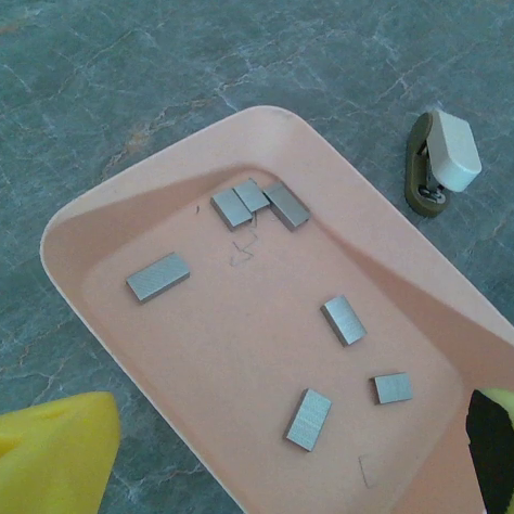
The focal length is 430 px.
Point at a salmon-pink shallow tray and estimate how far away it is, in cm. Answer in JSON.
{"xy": [225, 350], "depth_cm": 19.0}
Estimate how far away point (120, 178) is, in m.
0.165
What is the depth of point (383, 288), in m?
0.223
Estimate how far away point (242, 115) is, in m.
0.195
